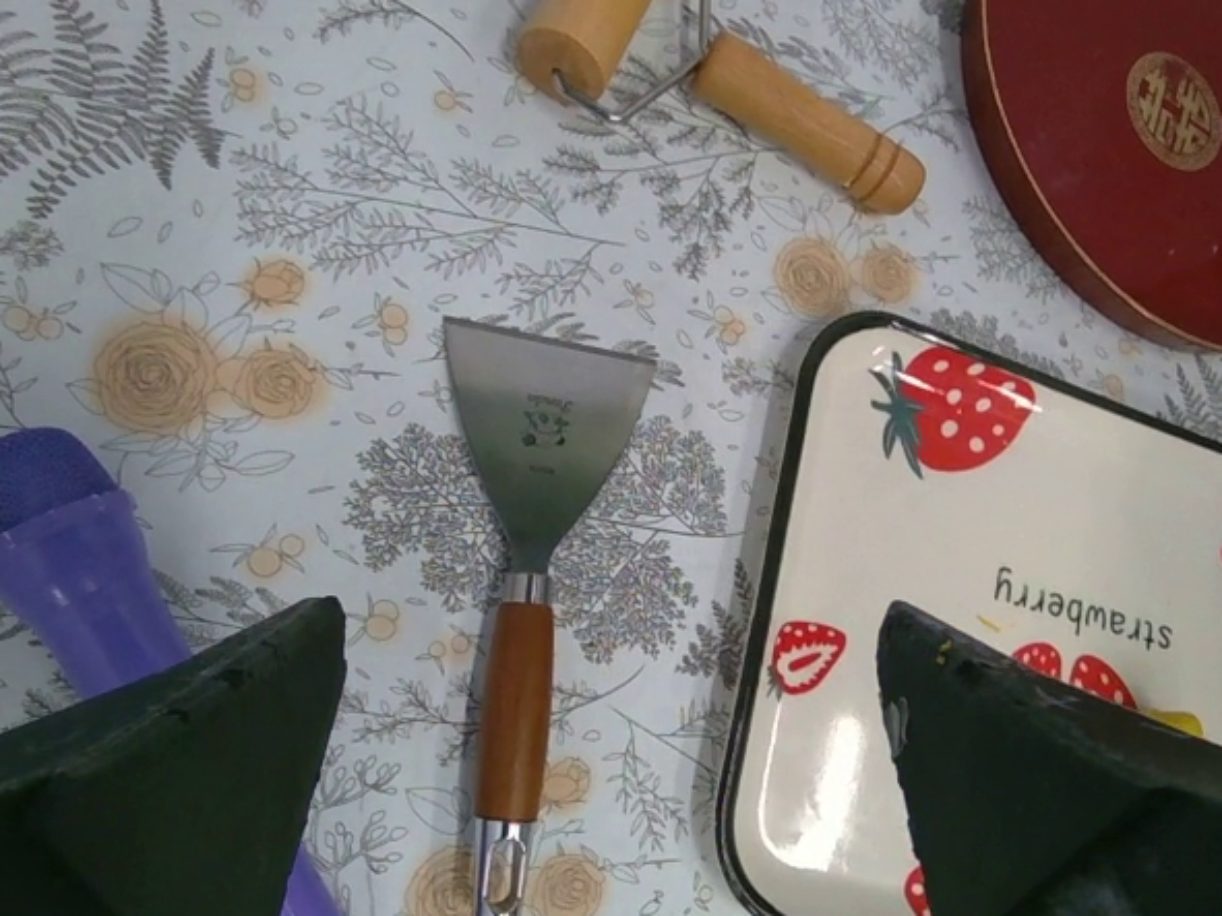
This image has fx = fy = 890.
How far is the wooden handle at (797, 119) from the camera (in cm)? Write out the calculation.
True span: about 11.3 cm
Edge pixels: (707, 58), (914, 199)
Apparent span = sqrt((914 - 707)^2 + (199 - 58)^2) = 250 px
Depth = focal length * true span / apparent span = 890 * 11.3 / 250 = 40.2 cm
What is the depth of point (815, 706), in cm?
37.4
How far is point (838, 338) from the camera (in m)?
0.391
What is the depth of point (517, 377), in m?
0.355
